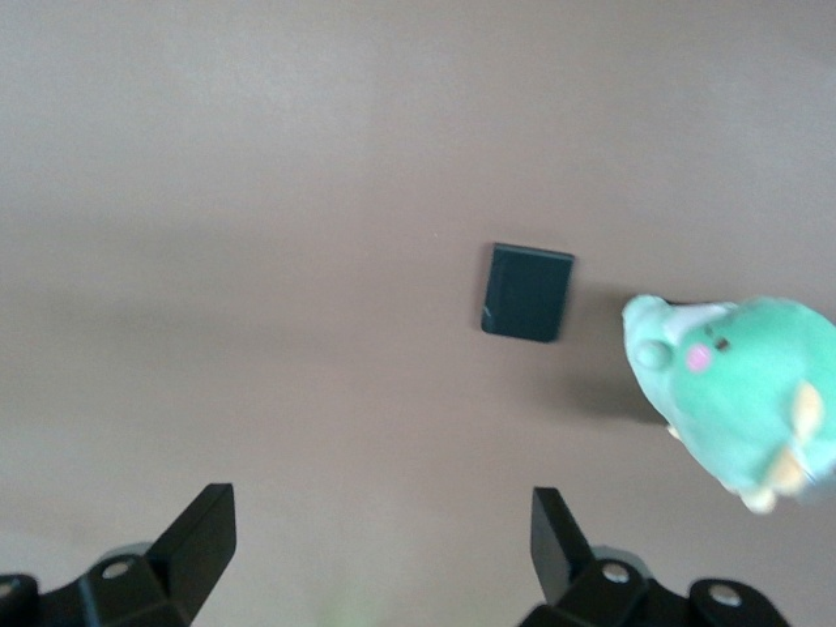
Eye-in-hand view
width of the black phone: 7.4 centimeters
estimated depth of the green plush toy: 29.6 centimeters
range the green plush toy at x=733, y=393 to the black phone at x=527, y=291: 20.2 centimeters
